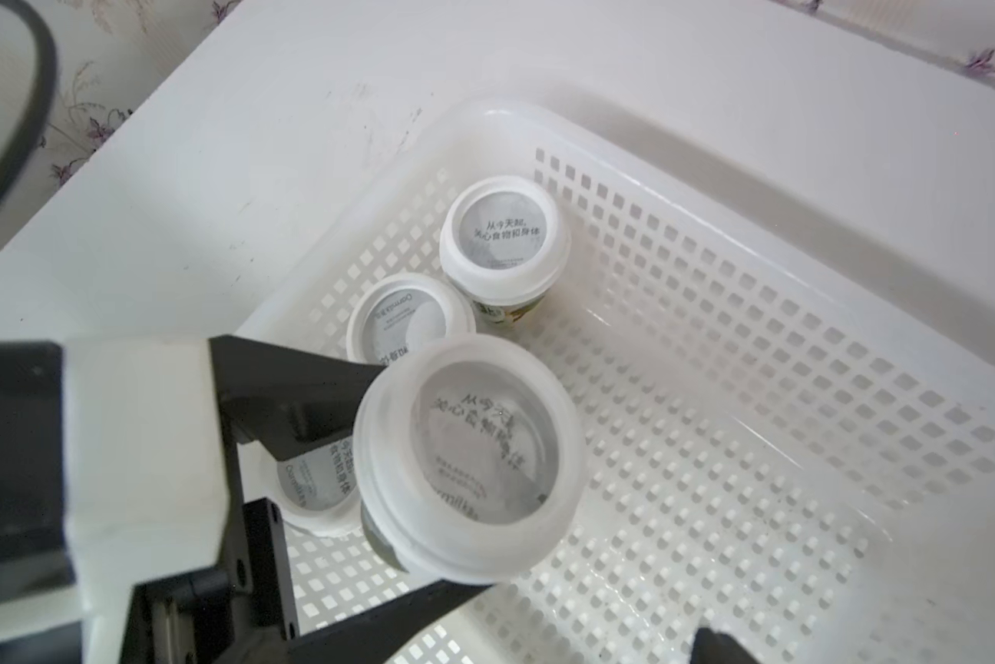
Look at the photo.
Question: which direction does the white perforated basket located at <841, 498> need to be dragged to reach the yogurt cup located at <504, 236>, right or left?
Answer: left

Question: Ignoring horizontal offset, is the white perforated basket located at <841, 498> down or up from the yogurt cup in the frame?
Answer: down

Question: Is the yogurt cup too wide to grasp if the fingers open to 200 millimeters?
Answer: no

